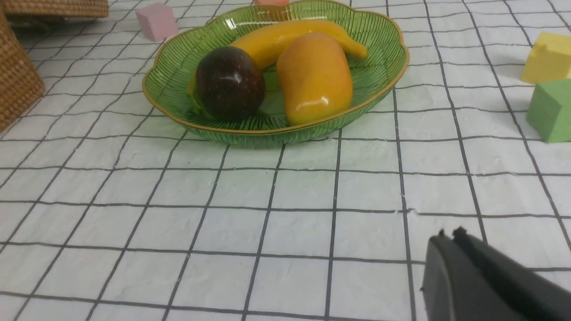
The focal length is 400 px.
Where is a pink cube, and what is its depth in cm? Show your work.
Pixel: (155, 17)
Opposite edges: (141, 27), (173, 16)
Span in the image = sqrt((173 - 141)**2 + (27 - 16)**2) = 34 px
Real span ~ 4.5 cm
Distance from the camera = focal length * real span / span in the image = 400 * 4.5 / 34 = 52.9 cm
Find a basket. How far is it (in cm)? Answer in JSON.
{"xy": [22, 87], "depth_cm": 43.5}
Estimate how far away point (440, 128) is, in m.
0.340
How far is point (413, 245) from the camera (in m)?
0.259
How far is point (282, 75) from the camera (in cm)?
35.1
